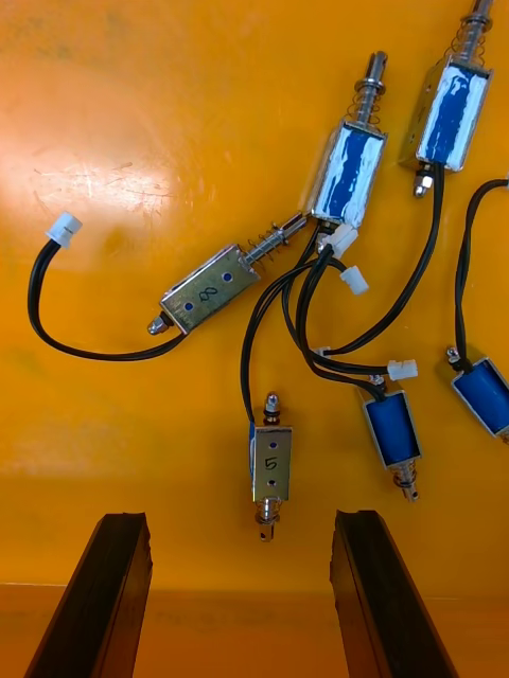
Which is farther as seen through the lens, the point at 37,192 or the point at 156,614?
the point at 156,614

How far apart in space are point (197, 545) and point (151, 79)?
0.562ft

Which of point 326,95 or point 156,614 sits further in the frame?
point 156,614

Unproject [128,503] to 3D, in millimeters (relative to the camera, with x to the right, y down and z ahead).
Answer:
(-46, 69, 164)

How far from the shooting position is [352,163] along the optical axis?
124 mm

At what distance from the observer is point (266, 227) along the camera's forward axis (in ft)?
0.46

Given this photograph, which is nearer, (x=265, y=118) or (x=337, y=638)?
(x=265, y=118)

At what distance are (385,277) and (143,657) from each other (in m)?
0.16

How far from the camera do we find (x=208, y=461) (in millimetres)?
161

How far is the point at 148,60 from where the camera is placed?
0.415ft

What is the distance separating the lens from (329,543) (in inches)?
6.78

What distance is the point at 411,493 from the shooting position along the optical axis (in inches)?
6.30

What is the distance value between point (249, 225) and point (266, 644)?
0.520ft

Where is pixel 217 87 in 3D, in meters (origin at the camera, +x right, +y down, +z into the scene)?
(-0.008, -0.075, 0.129)

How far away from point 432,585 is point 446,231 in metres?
0.15

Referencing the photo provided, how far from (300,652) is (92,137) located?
19.9 centimetres

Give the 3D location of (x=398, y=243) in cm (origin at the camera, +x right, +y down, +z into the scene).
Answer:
(5.3, -2.9, 14.3)

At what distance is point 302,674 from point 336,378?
109 mm

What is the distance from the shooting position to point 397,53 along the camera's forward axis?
0.13 meters

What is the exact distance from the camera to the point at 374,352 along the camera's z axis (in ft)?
0.50

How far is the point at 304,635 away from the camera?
0.16m
